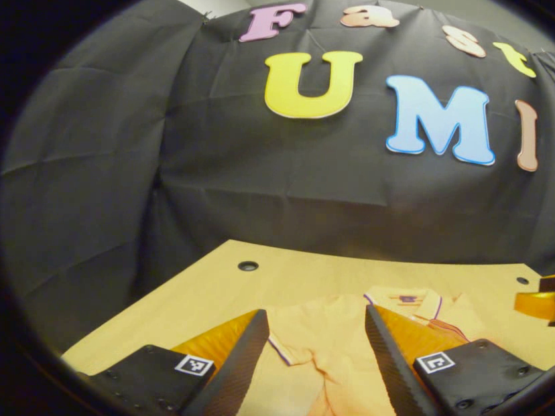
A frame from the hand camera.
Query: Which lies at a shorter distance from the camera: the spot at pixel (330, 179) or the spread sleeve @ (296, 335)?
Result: spread sleeve @ (296, 335)
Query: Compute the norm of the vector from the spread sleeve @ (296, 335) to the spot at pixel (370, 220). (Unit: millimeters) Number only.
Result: 451
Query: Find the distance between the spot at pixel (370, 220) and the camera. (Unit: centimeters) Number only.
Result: 61.6
